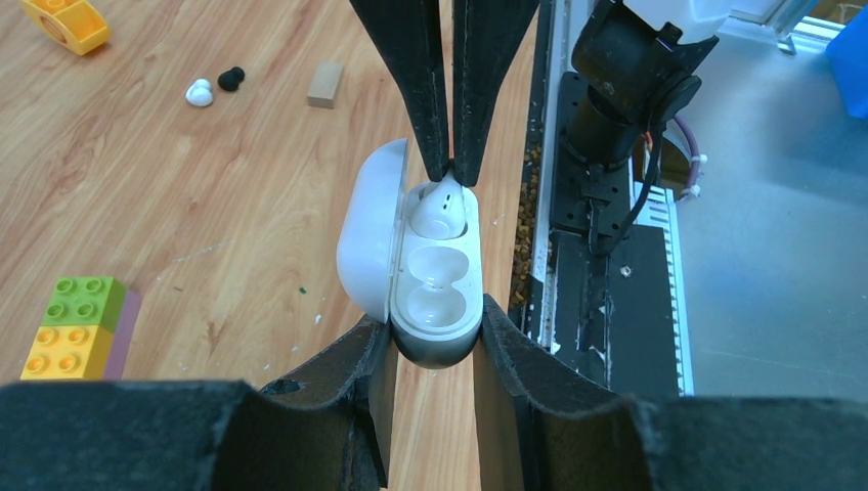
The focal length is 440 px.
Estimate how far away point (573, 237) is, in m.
0.380
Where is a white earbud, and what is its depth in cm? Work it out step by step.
Pixel: (438, 220)
Endpoints: (433, 183), (440, 239)
Apparent size = sqrt((440 - 433)^2 + (239 - 183)^2) = 56 px
Physical size ≈ 1.7 cm
Distance from the camera = focal length * physical size / apparent size = 440 * 1.7 / 56 = 13.4 cm
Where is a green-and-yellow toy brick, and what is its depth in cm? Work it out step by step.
Pixel: (85, 304)
Endpoints: (82, 325), (87, 277)
Apparent size = sqrt((87 - 82)^2 + (325 - 277)^2) = 48 px
Physical size ≈ 2.9 cm
Distance from the camera = focal length * physical size / apparent size = 440 * 2.9 / 48 = 26.6 cm
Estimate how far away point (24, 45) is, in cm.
40.6
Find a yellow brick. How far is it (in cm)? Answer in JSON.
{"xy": [68, 357], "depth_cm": 24.8}
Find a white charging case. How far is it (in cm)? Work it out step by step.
Pixel: (410, 275)
Endpoints: (404, 139), (413, 361)
Apparent size = sqrt((413 - 404)^2 + (361 - 139)^2) = 222 px
Physical size ≈ 6.2 cm
Distance from the camera = focal length * physical size / apparent size = 440 * 6.2 / 222 = 12.3 cm
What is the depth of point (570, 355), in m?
0.330
